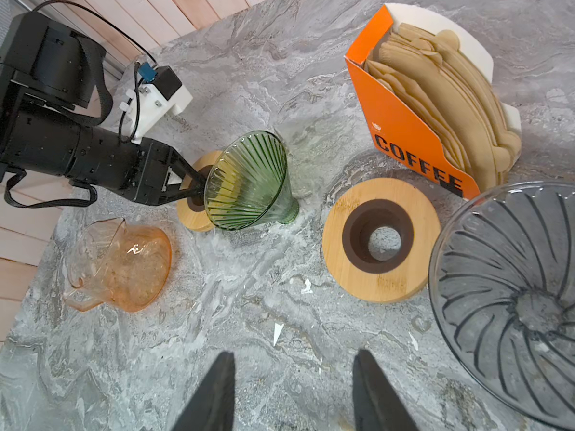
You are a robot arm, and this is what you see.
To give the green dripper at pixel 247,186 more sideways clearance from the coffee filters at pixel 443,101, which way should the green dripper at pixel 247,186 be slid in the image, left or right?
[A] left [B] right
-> A
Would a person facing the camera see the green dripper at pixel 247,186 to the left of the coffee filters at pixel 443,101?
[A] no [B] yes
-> A
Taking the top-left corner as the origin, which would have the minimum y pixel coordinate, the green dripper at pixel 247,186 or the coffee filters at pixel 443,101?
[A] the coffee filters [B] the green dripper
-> A
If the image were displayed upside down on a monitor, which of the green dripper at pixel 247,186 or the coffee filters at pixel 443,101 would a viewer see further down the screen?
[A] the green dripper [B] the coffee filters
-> B
